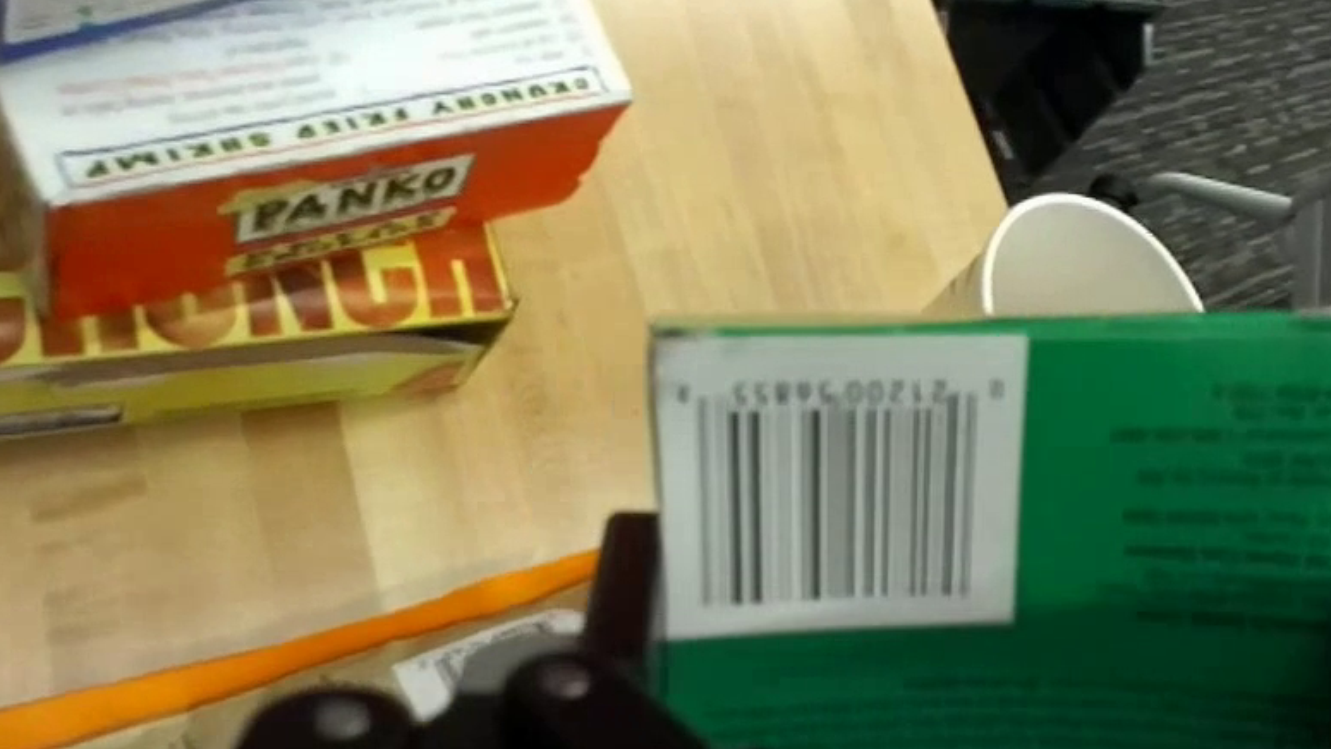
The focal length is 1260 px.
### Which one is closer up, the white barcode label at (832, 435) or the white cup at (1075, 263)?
white barcode label

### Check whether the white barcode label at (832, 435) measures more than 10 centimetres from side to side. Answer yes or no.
no

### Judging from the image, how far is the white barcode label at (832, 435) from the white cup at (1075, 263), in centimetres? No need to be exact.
27

